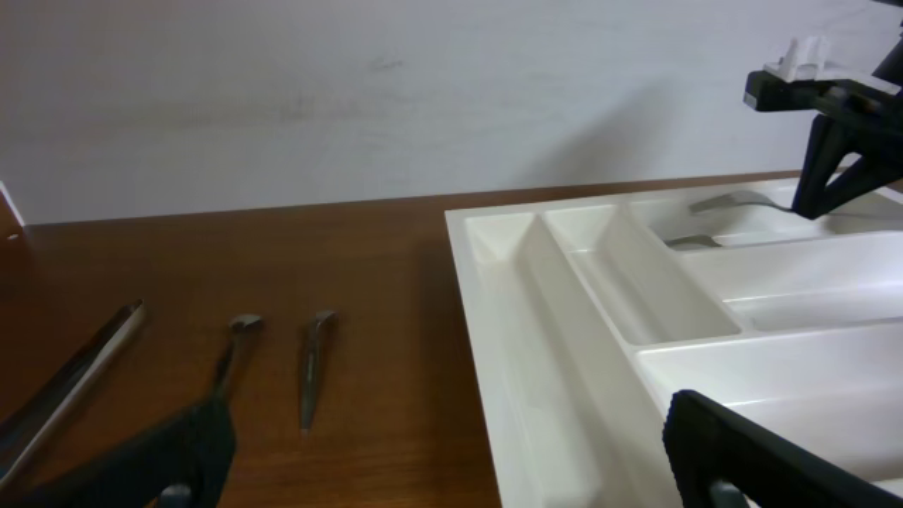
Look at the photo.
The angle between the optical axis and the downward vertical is 59 degrees.
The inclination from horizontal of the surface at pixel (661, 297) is 78 degrees.
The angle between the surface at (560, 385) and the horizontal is 2 degrees.
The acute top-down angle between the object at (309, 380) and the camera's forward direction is 3 degrees.
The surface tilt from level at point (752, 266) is 78 degrees.
